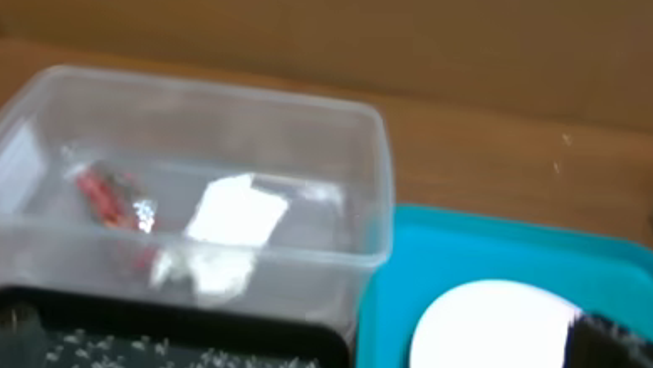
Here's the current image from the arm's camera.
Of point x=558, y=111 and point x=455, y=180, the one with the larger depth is point x=558, y=111.
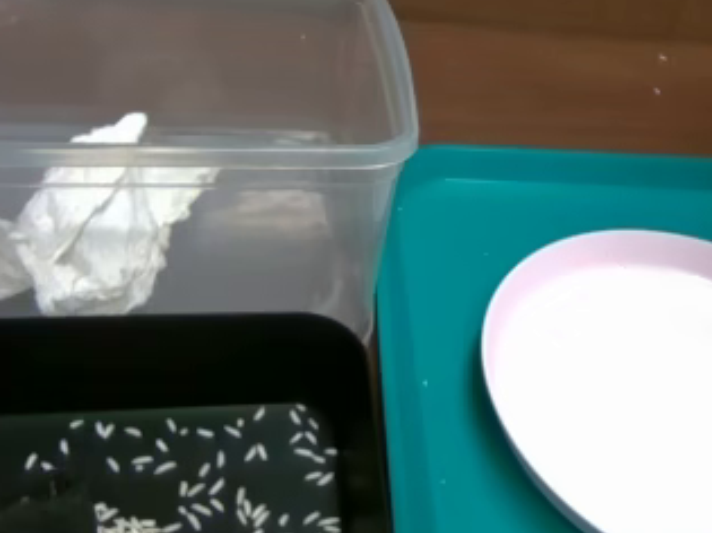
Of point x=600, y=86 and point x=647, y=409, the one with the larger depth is point x=600, y=86.
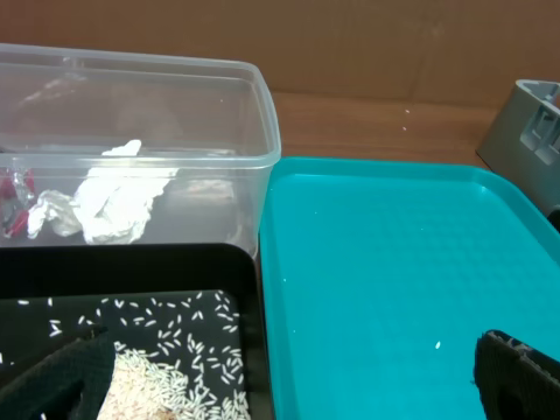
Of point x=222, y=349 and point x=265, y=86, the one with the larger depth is point x=265, y=86.
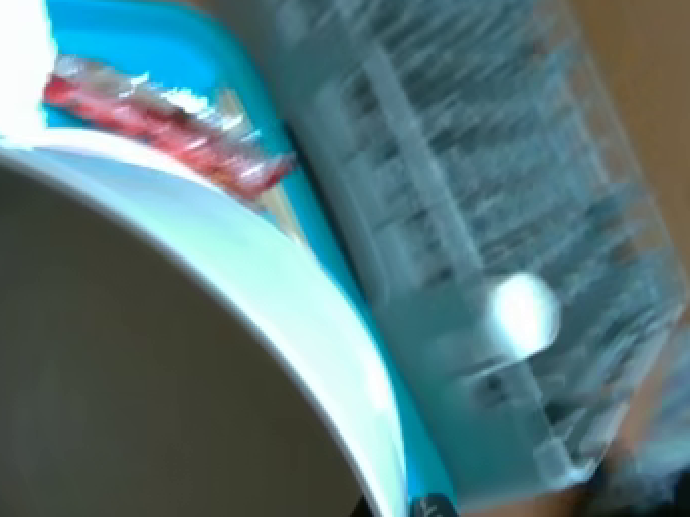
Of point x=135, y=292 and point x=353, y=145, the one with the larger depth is point x=353, y=145.
